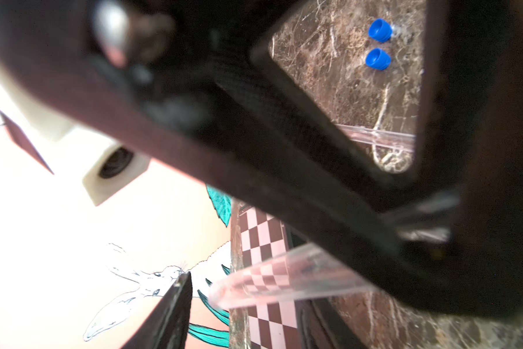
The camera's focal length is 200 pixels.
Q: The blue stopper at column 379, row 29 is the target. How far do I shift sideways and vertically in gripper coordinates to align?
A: You'd move 13.9 centimeters to the right and 11.6 centimeters up.
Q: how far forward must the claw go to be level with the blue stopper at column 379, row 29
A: Still 16.9 centimeters.
